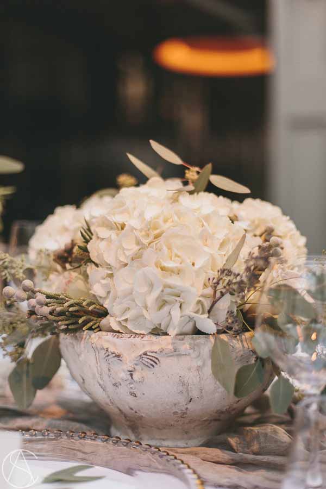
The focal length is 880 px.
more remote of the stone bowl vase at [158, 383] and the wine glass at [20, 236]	the wine glass
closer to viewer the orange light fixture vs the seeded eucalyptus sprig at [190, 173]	the seeded eucalyptus sprig
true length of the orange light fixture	49.5 cm
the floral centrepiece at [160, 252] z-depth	91.6 cm
